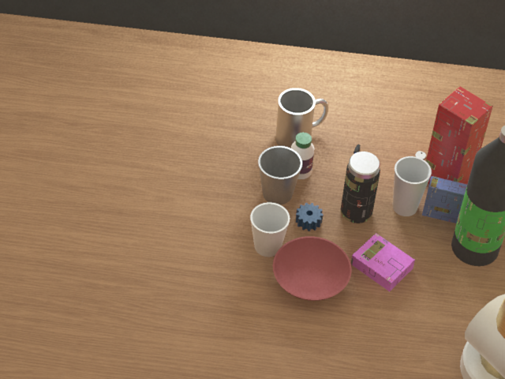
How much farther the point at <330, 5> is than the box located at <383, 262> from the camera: 0.42 meters.
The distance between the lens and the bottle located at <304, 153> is 2.16 meters.
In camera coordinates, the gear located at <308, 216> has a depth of 2.12 meters.
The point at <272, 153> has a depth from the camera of 2.15 meters.
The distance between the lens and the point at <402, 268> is 2.05 meters.
